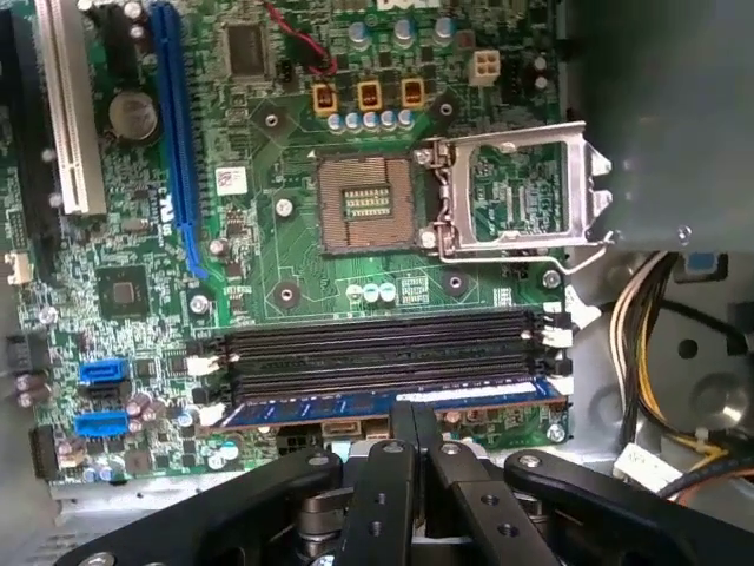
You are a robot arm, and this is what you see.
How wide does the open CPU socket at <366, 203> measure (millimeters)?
~40 mm.
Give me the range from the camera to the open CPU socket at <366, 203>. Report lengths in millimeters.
~201 mm.
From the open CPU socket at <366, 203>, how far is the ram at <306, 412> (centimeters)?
~9.1 cm.
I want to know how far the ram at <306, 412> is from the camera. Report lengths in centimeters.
~18.7 cm.
